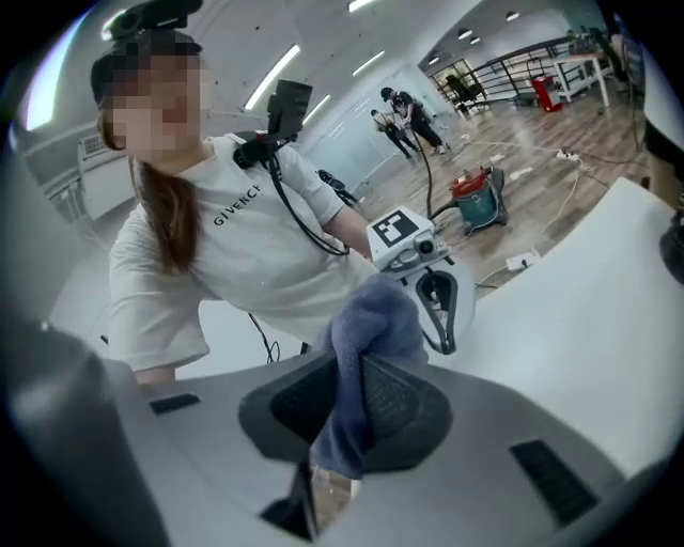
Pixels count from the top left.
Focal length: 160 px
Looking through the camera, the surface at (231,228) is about 12.2 inches away.
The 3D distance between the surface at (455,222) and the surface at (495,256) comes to 23.4 inches.
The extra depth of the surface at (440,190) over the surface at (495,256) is 38.0 inches.
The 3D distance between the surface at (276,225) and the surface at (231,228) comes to 4.1 inches.
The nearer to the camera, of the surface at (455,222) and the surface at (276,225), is the surface at (276,225).
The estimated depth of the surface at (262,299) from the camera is 14.6 inches.
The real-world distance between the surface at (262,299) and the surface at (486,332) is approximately 18.6 inches.
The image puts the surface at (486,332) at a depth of 8.2 inches.
